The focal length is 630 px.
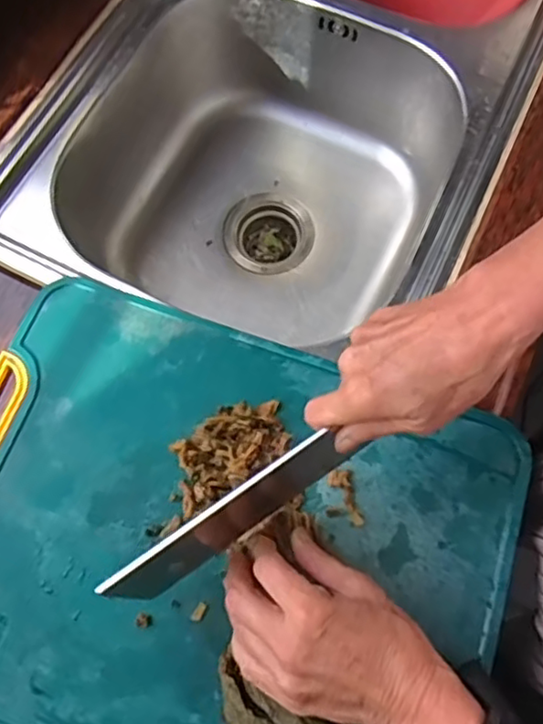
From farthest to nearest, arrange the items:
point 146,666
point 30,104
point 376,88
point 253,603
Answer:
1. point 376,88
2. point 30,104
3. point 146,666
4. point 253,603

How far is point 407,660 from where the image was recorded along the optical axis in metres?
0.352

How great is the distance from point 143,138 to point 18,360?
380mm

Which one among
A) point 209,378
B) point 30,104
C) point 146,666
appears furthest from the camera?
point 30,104

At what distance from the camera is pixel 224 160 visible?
2.623 ft

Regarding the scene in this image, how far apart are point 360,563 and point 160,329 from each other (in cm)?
22.6

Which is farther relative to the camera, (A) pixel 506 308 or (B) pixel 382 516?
(B) pixel 382 516

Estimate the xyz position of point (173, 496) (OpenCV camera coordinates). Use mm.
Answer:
(-69, 93, 458)

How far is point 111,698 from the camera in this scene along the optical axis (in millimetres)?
434

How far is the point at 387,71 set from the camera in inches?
26.05

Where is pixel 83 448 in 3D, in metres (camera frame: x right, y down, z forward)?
(-0.137, 0.061, 0.472)

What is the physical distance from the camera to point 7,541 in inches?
17.85

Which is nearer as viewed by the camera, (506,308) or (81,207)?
(506,308)

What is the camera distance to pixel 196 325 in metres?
0.494

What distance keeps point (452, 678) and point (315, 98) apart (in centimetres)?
63.9

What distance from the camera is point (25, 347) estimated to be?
493 millimetres

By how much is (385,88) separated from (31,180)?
0.400 m

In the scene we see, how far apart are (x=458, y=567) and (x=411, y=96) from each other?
49.3cm

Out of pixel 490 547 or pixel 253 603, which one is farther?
pixel 490 547

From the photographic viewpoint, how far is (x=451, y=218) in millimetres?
538

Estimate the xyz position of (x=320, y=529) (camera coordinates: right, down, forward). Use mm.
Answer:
(34, 115, 455)

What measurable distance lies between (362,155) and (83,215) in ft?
1.173

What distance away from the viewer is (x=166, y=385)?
485 mm
